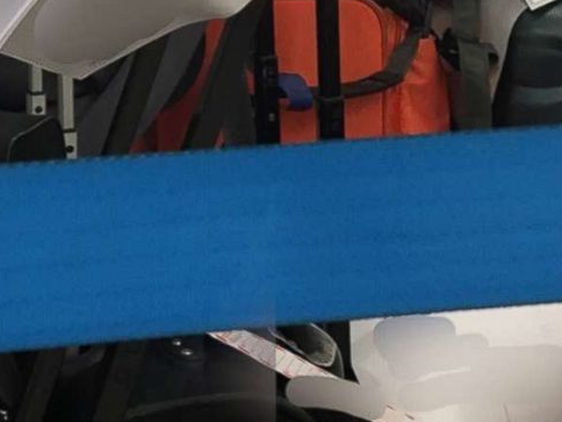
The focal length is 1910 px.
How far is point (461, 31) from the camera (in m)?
2.84
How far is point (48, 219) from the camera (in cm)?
186.4
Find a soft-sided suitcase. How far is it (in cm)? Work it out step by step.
Position in the image: (358, 71)
Edge pixels: (274, 22), (448, 120)
Apparent size = sqrt((448 - 274)^2 + (120 - 22)^2) = 200 px
Real size: about 29.6 cm
Depth = focal length * real size / apparent size = 1910 * 29.6 / 200 = 282.7 cm
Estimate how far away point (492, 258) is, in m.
1.91
